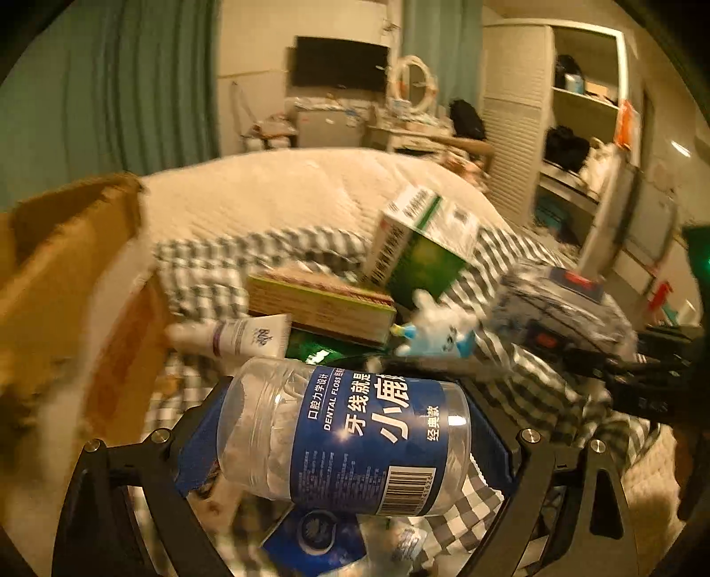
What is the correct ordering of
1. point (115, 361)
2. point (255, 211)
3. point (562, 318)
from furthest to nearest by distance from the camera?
point (255, 211) > point (562, 318) > point (115, 361)

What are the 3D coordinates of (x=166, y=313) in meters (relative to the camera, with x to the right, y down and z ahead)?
(-0.146, 0.008, 0.190)

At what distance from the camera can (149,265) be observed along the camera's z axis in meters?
0.154

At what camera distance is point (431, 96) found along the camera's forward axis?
1711mm

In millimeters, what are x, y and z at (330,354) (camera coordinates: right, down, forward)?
(-10, 35, 189)

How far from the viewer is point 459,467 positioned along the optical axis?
0.239 feet

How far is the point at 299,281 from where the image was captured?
198mm

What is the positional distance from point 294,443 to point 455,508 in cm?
12.2

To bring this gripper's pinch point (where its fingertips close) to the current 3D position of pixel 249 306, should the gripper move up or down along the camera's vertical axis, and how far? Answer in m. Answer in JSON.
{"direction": "up", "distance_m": 0.032}

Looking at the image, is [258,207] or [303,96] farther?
[303,96]

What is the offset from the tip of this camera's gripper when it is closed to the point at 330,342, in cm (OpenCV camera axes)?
(-1.0, -0.7, 6.3)

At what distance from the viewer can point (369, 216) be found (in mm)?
346

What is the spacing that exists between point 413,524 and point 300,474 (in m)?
0.102

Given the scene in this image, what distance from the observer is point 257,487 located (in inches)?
2.98

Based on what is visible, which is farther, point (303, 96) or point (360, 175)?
point (303, 96)

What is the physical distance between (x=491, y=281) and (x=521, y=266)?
10.2 cm

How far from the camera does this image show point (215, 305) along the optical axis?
238mm

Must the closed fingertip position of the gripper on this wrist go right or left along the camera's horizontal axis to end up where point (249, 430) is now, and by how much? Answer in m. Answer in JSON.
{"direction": "left", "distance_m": 0.031}

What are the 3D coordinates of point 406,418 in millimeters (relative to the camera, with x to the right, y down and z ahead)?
(20, 37, 81)

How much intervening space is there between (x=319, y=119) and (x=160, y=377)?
5.817 ft

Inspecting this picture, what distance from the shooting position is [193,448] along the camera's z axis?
6.6 centimetres

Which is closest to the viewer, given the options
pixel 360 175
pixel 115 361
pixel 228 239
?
pixel 115 361

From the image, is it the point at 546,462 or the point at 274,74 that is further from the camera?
the point at 274,74

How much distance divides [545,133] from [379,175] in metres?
2.091

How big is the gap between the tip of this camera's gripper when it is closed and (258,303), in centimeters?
9.6

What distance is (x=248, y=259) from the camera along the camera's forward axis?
271 millimetres

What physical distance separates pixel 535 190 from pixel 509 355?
2.314m
